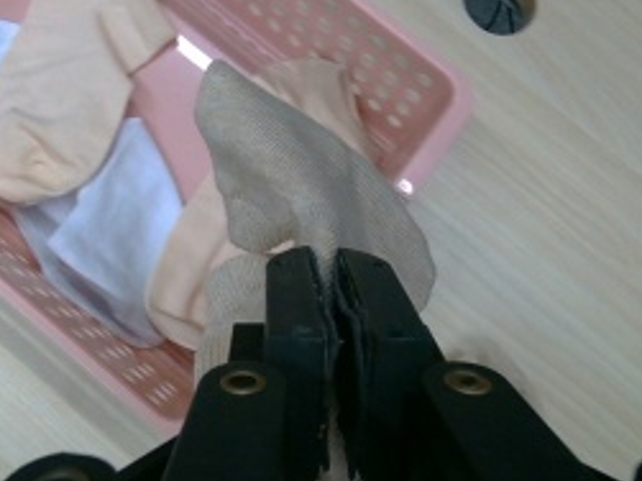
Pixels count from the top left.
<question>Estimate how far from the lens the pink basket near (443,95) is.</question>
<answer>about 28 centimetres</answer>
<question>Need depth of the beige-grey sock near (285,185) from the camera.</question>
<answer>about 13 centimetres</answer>
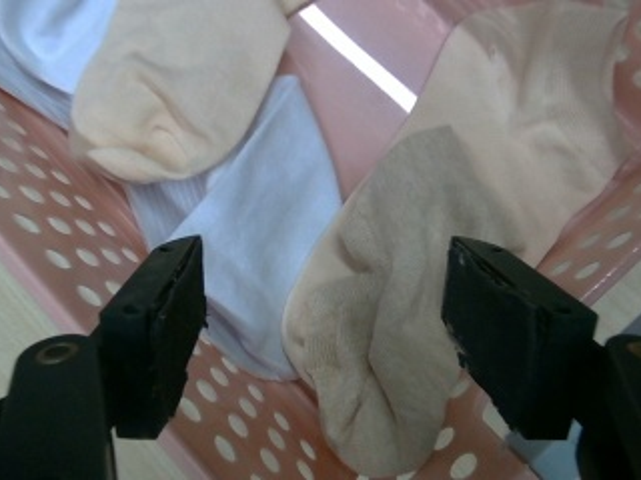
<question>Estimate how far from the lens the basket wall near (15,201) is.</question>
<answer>about 13 centimetres</answer>
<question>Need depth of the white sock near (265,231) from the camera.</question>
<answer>about 17 centimetres</answer>
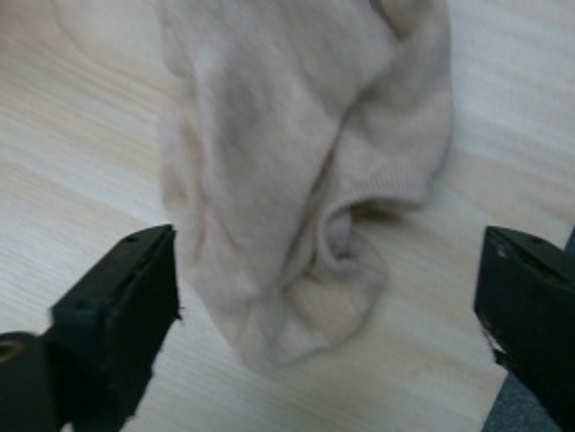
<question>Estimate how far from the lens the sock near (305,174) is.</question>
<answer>about 16 centimetres</answer>
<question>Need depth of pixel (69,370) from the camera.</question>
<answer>about 7 centimetres</answer>
